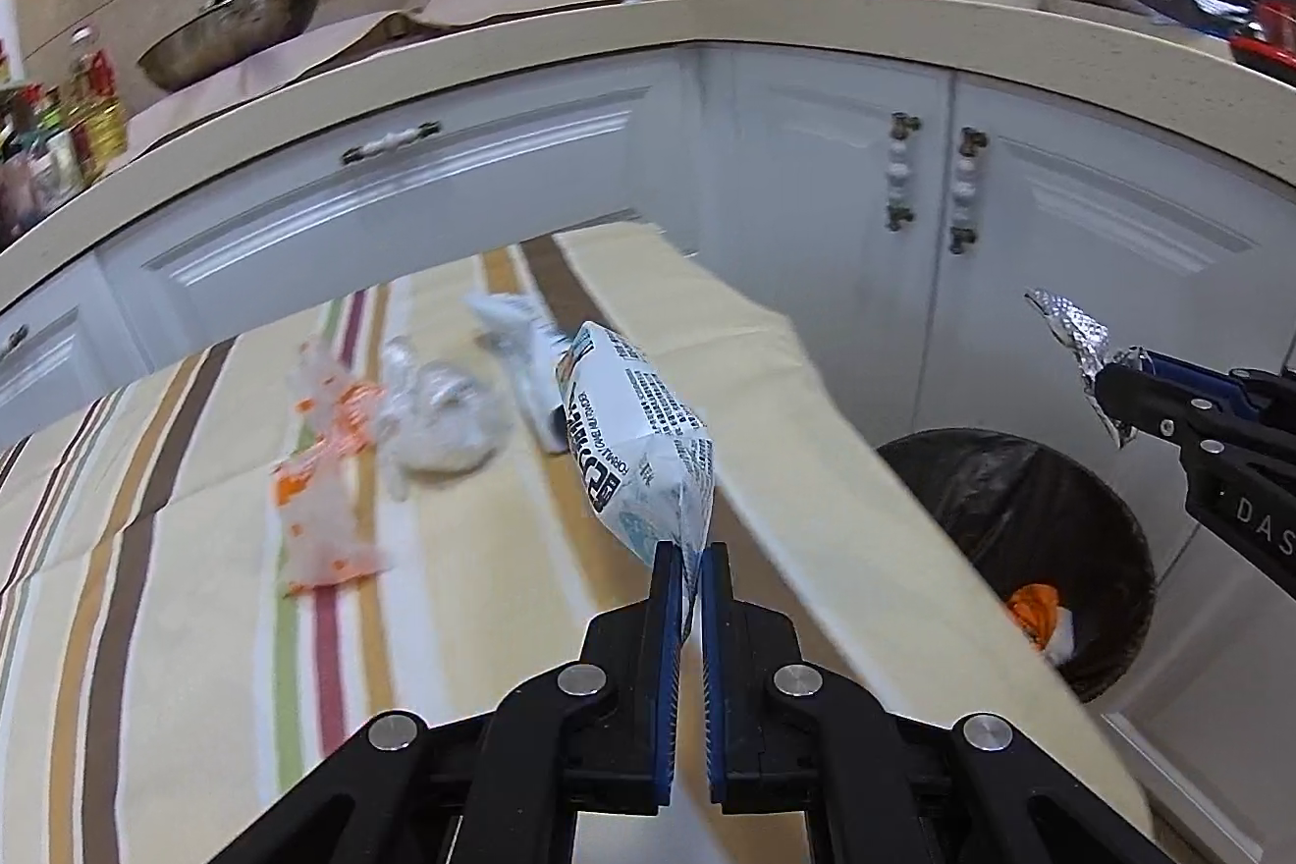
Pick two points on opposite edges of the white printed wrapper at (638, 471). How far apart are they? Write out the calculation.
Real size ≈ 3.4 cm
Opposite edges: (593, 509), (699, 420)
Size in the image = √((699 − 593)² + (509 − 420)²) = 138 px
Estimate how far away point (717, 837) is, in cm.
13.0
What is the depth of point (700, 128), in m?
0.771
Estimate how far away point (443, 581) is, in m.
0.203
